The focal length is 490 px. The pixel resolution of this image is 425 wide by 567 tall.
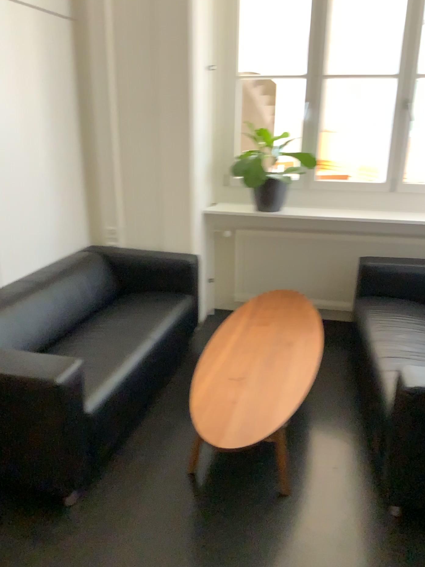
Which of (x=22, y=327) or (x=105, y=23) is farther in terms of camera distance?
(x=105, y=23)

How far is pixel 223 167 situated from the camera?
3.80 metres

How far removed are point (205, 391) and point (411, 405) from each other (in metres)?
0.87

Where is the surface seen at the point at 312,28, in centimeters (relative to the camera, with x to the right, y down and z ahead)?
(70, -177, 336)

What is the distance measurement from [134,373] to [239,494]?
2.40 ft

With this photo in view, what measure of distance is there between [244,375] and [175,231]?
60.9 inches

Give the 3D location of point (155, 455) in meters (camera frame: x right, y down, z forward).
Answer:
(-0.27, 0.83, 2.35)

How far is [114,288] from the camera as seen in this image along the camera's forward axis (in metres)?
3.32

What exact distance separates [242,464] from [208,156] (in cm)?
217

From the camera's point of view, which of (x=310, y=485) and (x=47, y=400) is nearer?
(x=47, y=400)

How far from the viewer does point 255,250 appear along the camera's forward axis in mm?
3805

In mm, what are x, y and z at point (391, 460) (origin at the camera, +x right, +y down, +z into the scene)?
(764, 758, 2099)

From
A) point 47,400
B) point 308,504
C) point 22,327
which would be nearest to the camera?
point 47,400

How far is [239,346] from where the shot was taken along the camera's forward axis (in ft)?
8.50

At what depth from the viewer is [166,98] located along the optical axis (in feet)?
10.7

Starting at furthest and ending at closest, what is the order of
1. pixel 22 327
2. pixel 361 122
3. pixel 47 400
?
1. pixel 361 122
2. pixel 22 327
3. pixel 47 400

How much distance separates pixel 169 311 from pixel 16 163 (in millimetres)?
1197

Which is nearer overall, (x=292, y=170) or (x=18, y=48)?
(x=18, y=48)

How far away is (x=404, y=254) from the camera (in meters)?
3.50

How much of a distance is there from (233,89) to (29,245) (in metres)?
1.90

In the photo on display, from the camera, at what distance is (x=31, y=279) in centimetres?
281

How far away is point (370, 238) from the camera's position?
355 centimetres

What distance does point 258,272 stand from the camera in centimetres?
387
